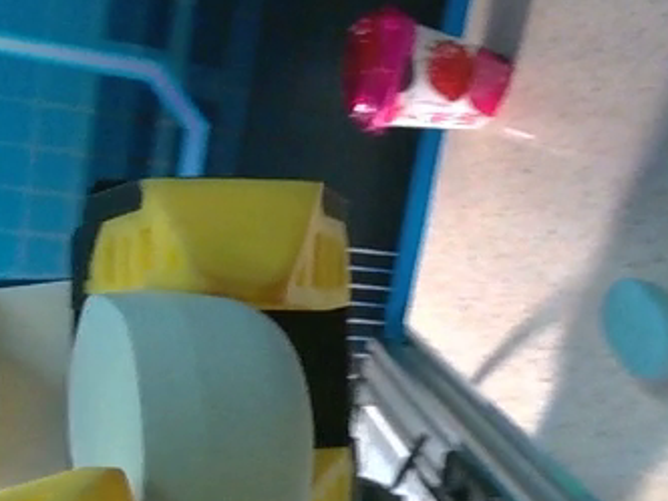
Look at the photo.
> How far does the camera sit from pixel (x=576, y=29), in centimeters? Answer in JSON.
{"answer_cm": 51.5}
> What depth would a depth sensor at the camera report for pixel (x=550, y=429), in centimeters? Answer in JSON.
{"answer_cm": 49.9}
> Please report the distance between the lens and pixel (x=37, y=168). Measure in centimeters. Answer in JSON.
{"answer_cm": 69.4}
> Tell me the distance from the camera to pixel (x=654, y=180). Measure in centimeters. Answer in JSON.
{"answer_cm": 42.6}
> How far back is pixel (x=29, y=27) relative to pixel (x=288, y=206), as seen by the camera, in centimeters? Answer in JSON.
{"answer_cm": 51.8}
